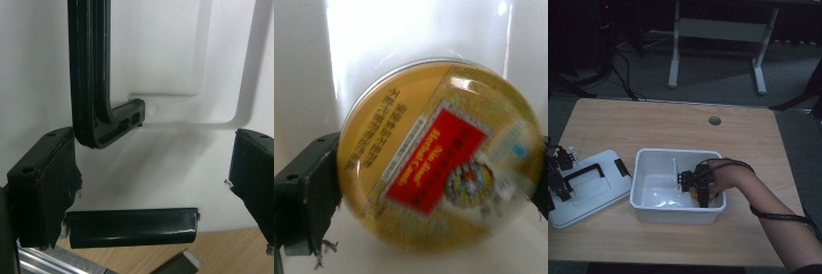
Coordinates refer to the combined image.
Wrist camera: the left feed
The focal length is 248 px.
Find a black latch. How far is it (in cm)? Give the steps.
Position in the image: (131, 227)
Endpoints: (67, 230), (197, 224)
Size in pixels = √((197 - 67)² + (230 - 224)²) = 130 px
Physical size ≈ 7.2 cm
Depth = focal length · physical size / size in pixels = 248 · 7.2 / 130 = 13.7 cm
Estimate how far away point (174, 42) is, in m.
0.113
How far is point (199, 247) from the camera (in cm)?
17.5
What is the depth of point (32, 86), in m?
0.112
